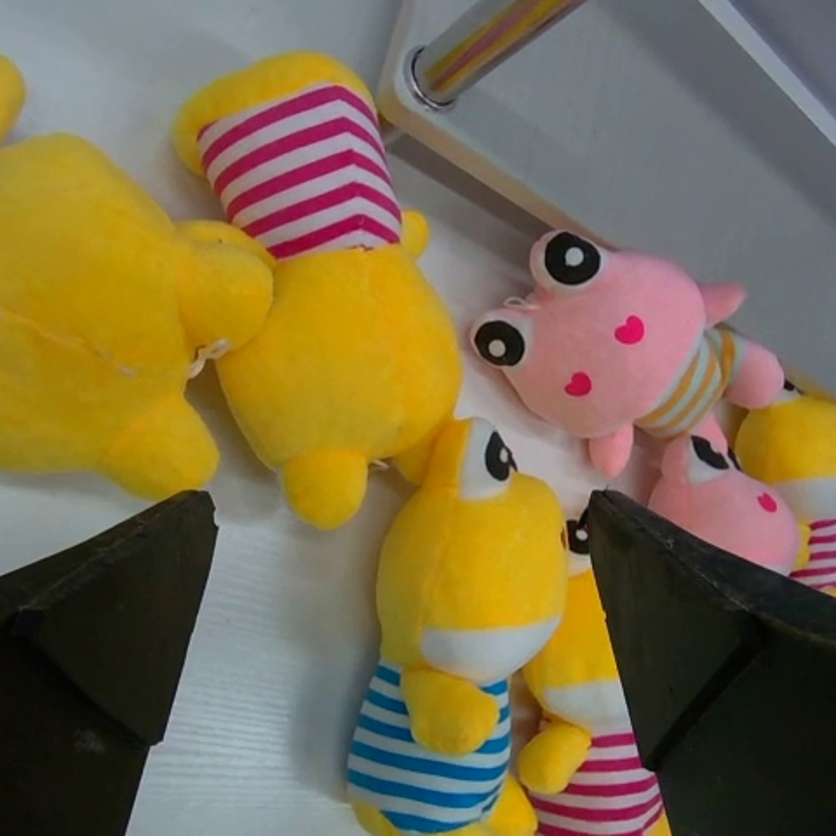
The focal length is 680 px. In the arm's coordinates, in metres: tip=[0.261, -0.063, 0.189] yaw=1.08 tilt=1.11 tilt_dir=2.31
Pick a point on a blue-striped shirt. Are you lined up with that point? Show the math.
Blue-striped shirt: at (427, 791)
Where the gripper would land if it went straight down: (182, 506)
Gap right in the image ≈ 0.089 m
Gap up in the image ≈ -0.120 m
Image right, in the arm's axes = (cos(yaw), sin(yaw)) = (cos(1.08), sin(1.08)) = (0.471, 0.882)
Image up, in the arm's axes = (-sin(yaw), cos(yaw)) = (-0.882, 0.471)
Move = gap right * image right + gap up * image up = 0.089 * (0.471, 0.882) + (-0.120) * (-0.882, 0.471) = (0.148, 0.022) m
New position = tip + move = (0.261, -0.063) + (0.148, 0.022) = (0.409, -0.041) m
Distance to move = sqrt(0.148^2 + 0.022^2) = 0.150 m
Lined up (within 0.02 m)? 0.150 >= 0.02, so no
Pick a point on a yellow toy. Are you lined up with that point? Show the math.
Yellow toy: at (345, 382)
Where the gripper would land if it went straight down: (182, 506)
Gap right in the image ≈ 0.040 m
Gap up in the image ≈ 0.048 m
Image right, in the arm's axes = (cos(yaw), sin(yaw)) = (cos(1.08), sin(1.08)) = (0.471, 0.882)
Image up, in the arm's axes = (-sin(yaw), cos(yaw)) = (-0.882, 0.471)
Move = gap right * image right + gap up * image up = 0.040 * (0.471, 0.882) + 0.048 * (-0.882, 0.471) = (-0.023, 0.058) m
New position = tip + move = (0.261, -0.063) + (-0.023, 0.058) = (0.238, -0.005) m
Distance to move = sqrt((-0.023)^2 + 0.058^2) = 0.062 m
Lined up (within 0.02 m)? 0.062 >= 0.02, so no
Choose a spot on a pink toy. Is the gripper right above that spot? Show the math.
Pink toy: at (613, 349)
Where the gripper would land if it went straight down: (182, 506)
Gap right in the image ≈ 0.192 m
Gap up in the image ≈ 0.079 m
Image right, in the arm's axes = (cos(yaw), sin(yaw)) = (cos(1.08), sin(1.08)) = (0.471, 0.882)
Image up, in the arm's axes = (-sin(yaw), cos(yaw)) = (-0.882, 0.471)
Move = gap right * image right + gap up * image up = 0.192 * (0.471, 0.882) + 0.079 * (-0.882, 0.471) = (0.021, 0.207) m
New position = tip + move = (0.261, -0.063) + (0.021, 0.207) = (0.282, 0.144) m
Distance to move = sqrt(0.021^2 + 0.207^2) = 0.208 m
Lined up (within 0.02 m)? 0.208 >= 0.02, so no
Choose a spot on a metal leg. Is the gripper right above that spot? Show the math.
Metal leg: at (493, 30)
Where the gripper would land if it went straight down: (182, 506)
Gap right in the image ≈ 0.080 m
Gap up in the image ≈ 0.183 m
Image right, in the arm's axes = (cos(yaw), sin(yaw)) = (cos(1.08), sin(1.08)) = (0.471, 0.882)
Image up, in the arm's axes = (-sin(yaw), cos(yaw)) = (-0.882, 0.471)
Move = gap right * image right + gap up * image up = 0.080 * (0.471, 0.882) + 0.183 * (-0.882, 0.471) = (-0.124, 0.157) m
New position = tip + move = (0.261, -0.063) + (-0.124, 0.157) = (0.137, 0.094) m
Distance to move = sqrt((-0.124)^2 + 0.157^2) = 0.200 m
Lined up (within 0.02 m)? 0.200 >= 0.02, so no
